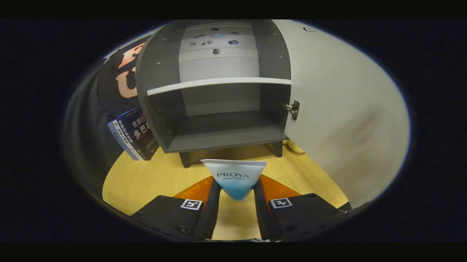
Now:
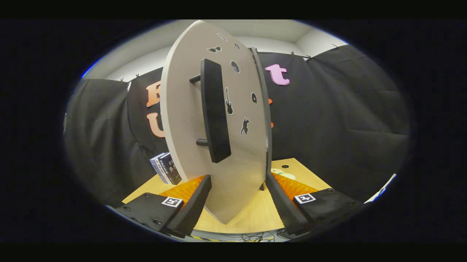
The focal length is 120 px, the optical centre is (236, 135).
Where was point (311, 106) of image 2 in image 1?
hidden
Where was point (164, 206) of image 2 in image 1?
on the gripper
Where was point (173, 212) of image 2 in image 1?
on the gripper
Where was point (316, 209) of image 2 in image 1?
on the gripper
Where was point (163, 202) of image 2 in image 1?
on the gripper
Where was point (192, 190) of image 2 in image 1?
on the gripper
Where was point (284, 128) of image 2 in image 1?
hidden
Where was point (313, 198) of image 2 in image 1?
on the gripper
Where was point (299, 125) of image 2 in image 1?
hidden
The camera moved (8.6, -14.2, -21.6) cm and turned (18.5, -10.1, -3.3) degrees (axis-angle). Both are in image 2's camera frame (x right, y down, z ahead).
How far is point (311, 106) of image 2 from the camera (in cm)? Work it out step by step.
In image 1: hidden, so can't triangulate
Depth ≈ 89.1 cm
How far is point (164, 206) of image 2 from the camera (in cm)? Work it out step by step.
In image 1: it moves with the camera, so can't triangulate
Depth ≈ 6.0 cm
